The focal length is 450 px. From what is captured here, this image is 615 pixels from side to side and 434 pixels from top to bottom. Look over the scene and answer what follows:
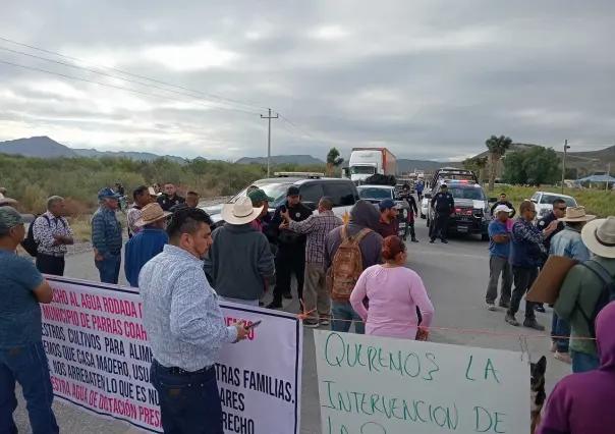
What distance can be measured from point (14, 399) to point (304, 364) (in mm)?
2756

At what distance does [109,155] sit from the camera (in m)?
55.5

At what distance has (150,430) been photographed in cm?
349

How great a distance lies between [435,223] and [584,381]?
13440 millimetres

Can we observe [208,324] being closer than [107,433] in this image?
Yes

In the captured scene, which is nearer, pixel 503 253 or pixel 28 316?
pixel 28 316

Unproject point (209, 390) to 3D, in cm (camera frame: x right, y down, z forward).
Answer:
(-54, 95, 248)

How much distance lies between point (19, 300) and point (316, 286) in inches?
155

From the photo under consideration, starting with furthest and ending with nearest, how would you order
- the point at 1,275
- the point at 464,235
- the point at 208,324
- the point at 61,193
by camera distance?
the point at 61,193, the point at 464,235, the point at 1,275, the point at 208,324

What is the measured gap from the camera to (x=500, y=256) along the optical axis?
7.08 meters

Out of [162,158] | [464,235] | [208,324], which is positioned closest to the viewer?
[208,324]

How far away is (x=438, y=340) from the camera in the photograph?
5879 millimetres

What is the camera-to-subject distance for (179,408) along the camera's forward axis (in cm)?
240

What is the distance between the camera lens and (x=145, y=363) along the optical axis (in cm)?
353

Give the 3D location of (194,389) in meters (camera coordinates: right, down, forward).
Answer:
(-0.60, 0.92, 2.41)

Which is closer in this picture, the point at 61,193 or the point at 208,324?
the point at 208,324

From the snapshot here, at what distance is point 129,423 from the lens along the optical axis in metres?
3.60

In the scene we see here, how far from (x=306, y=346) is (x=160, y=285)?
357cm

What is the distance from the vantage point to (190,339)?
7.39 feet

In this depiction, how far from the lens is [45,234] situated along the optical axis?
5551 mm

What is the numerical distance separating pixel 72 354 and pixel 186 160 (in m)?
53.1

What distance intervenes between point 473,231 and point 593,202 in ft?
75.4

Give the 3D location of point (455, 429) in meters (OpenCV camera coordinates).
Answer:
(0.87, 1.25, 2.66)
